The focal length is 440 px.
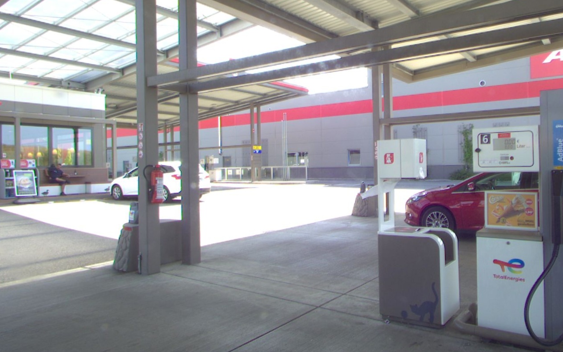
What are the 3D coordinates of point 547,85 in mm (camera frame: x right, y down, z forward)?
(16693, -5420, 25582)

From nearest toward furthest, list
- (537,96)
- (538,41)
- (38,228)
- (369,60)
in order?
(538,41), (369,60), (38,228), (537,96)

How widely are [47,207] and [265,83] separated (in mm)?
12204

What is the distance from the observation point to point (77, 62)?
56.8ft

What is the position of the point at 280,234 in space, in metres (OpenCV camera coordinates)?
(0.01, 1.16, 9.17)

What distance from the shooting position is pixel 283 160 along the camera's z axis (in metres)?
39.2

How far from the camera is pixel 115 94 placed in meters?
28.7

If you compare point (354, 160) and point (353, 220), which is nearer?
point (353, 220)

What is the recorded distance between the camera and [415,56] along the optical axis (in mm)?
4294

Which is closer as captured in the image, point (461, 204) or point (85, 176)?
point (461, 204)

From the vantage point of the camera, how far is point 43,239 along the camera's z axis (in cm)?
929

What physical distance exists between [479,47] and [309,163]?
3343 centimetres

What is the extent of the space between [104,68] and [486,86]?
75.5 ft

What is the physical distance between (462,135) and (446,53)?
89.1ft

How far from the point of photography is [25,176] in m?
16.9

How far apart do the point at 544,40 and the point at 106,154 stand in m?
20.4

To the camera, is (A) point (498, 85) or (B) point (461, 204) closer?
(B) point (461, 204)

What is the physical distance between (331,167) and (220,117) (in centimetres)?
1376

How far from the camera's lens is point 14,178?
59.2 ft

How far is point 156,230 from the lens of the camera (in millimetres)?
6120

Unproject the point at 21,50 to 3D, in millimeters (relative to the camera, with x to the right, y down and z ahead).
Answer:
(-8824, -4152, 15806)

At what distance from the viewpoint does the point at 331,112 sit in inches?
1411

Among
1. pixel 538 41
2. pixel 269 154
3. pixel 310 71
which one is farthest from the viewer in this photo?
pixel 269 154
